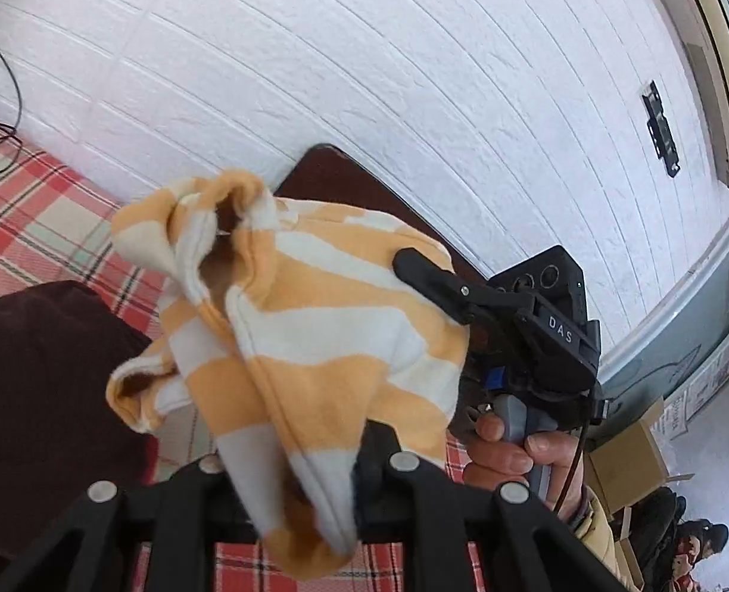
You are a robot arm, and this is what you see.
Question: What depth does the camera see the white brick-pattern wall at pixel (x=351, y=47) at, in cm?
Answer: 39.5 centimeters

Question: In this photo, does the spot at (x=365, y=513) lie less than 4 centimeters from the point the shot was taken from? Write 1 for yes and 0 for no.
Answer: 0

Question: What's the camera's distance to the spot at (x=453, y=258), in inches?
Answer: 25.2 inches

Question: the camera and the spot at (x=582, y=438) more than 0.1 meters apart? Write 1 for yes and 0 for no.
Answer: 1

